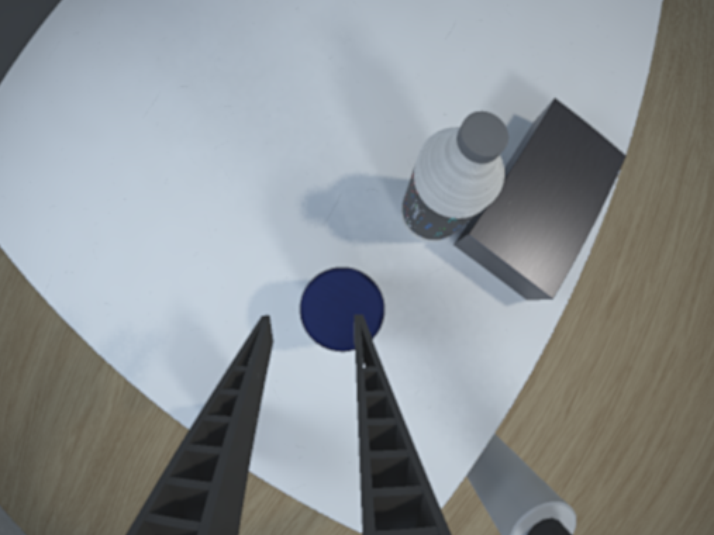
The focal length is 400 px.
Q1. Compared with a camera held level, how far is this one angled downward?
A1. 85 degrees

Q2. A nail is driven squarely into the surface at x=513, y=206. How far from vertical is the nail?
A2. 0 degrees

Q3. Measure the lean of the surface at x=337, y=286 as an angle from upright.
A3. 90 degrees

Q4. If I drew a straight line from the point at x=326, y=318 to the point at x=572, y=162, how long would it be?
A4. 11.4 inches

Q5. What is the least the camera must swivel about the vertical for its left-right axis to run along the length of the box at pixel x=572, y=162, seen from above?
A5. 53 degrees

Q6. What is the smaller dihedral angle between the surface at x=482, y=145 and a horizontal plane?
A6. 1 degree

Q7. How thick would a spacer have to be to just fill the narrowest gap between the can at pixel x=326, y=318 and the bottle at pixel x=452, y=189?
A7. 2.7 inches

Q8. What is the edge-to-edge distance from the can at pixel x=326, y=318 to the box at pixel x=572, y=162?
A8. 3.8 inches

